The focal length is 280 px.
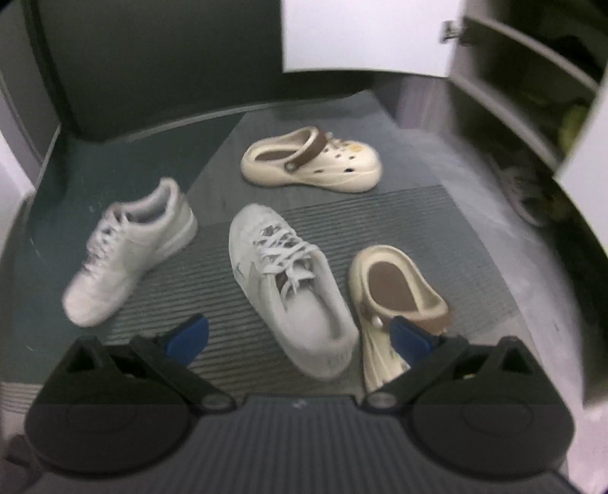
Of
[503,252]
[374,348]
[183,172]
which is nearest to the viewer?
[374,348]

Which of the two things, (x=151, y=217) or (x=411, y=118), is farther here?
(x=411, y=118)

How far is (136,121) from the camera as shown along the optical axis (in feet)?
2.045

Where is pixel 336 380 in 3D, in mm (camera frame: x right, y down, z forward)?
(41, 157, 333)

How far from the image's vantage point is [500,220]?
19.84 inches

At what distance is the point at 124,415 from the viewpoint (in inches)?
1.99

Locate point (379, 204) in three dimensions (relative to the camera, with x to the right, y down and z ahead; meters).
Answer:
(0.138, -0.094, 0.503)

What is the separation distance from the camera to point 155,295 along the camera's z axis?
0.391m

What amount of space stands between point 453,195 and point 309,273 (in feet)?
1.352

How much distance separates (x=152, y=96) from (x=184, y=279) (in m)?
0.531

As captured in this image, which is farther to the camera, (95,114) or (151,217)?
(95,114)

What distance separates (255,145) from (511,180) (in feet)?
1.946

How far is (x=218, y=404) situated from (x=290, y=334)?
22.6 centimetres

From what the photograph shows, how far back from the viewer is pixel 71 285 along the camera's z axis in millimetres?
332

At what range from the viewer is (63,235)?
449 mm

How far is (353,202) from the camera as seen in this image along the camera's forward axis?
500mm

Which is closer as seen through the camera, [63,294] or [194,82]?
[63,294]

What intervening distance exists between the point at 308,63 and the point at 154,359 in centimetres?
57.8

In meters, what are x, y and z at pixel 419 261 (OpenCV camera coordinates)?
(0.188, 0.009, 0.436)

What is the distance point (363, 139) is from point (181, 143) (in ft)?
1.439

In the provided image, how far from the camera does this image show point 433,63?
0.494 meters

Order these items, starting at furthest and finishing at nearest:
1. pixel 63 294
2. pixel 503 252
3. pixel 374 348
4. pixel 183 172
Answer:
pixel 183 172 > pixel 503 252 > pixel 63 294 > pixel 374 348

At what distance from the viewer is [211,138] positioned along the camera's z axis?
0.616 m
